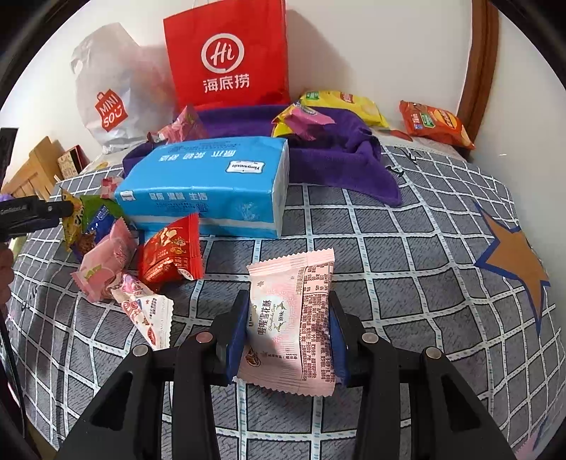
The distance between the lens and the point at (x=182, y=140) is 256 mm.
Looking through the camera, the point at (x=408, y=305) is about 138 mm away.
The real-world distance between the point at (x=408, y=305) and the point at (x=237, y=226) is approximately 145 mm.
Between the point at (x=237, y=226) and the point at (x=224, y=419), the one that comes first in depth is the point at (x=224, y=419).
